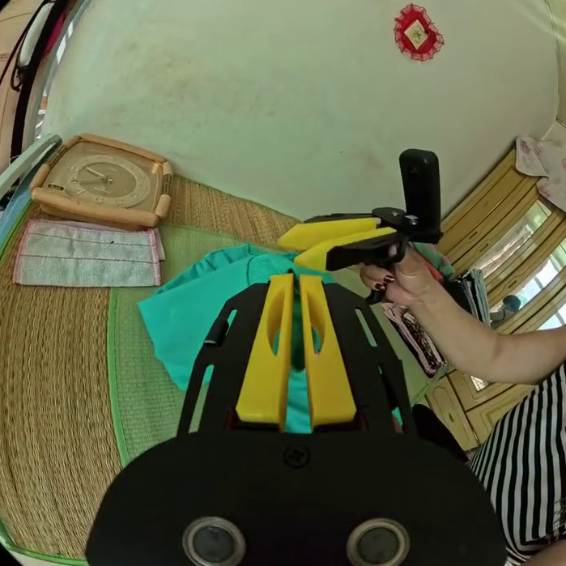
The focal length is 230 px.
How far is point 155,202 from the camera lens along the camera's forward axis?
610 mm

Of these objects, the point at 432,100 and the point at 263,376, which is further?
the point at 432,100

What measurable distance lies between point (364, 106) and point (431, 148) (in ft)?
1.973

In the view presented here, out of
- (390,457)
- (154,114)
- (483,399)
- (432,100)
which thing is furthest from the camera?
(483,399)

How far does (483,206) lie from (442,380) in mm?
1671

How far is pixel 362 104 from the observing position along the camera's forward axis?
2.613ft

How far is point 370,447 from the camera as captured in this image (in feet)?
0.153

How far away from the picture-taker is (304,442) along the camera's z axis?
50 mm

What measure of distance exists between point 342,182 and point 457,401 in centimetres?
213.9

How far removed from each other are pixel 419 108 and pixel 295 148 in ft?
2.416

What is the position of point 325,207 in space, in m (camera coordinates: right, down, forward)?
(0.240, -0.435, 1.265)

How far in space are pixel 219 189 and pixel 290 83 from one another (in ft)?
1.749

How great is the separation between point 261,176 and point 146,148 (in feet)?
1.651

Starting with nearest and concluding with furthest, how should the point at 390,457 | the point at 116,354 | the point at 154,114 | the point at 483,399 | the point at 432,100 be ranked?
the point at 390,457 < the point at 116,354 < the point at 154,114 < the point at 432,100 < the point at 483,399

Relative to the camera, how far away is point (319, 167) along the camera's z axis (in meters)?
1.025

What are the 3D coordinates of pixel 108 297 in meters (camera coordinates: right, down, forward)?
(-0.378, 0.030, 0.412)

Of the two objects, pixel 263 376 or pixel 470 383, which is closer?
pixel 263 376

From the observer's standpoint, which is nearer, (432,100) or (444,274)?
(432,100)

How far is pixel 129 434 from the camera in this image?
287 mm

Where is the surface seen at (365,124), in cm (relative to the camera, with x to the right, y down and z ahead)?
(38.0, -75.3, 88.6)

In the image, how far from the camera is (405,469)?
0.132ft

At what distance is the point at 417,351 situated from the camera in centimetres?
109.9

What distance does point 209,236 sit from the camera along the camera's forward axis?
2.412 feet
